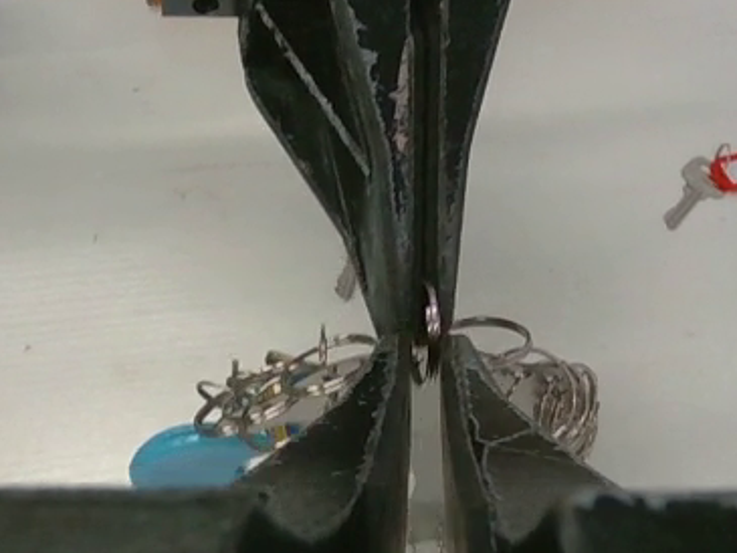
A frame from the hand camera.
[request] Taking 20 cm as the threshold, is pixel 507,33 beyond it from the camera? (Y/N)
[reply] Y
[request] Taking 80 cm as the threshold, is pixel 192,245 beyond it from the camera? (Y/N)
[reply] N
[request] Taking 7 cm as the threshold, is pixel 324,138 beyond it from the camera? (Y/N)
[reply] Y
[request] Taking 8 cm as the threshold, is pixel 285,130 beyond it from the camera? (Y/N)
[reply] Y
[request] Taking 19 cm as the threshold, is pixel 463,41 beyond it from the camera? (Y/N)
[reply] N
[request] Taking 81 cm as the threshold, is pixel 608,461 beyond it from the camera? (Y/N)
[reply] N
